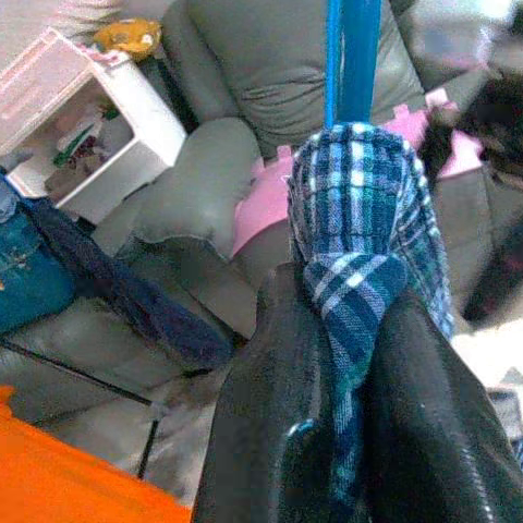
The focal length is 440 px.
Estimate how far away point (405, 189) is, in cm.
8.5
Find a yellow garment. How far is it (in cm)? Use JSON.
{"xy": [136, 37], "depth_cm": 123.8}
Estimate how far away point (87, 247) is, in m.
0.818
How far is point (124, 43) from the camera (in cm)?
124.8
